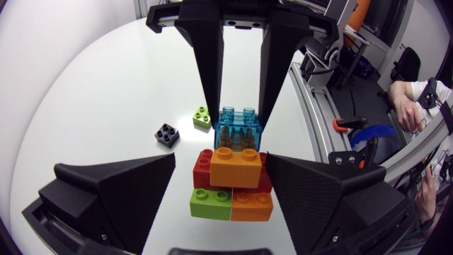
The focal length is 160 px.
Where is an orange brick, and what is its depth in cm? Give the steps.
Pixel: (235, 165)
Edge pixels: (210, 166), (260, 169)
Apparent span = √((260 - 210)² + (169 - 166)²) = 50 px
Actual span ≈ 3.0 cm
Depth = focal length × actual span / apparent span = 160 × 3.0 / 50 = 9.6 cm
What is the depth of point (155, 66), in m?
0.412
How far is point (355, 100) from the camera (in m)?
1.427
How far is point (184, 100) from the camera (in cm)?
33.9
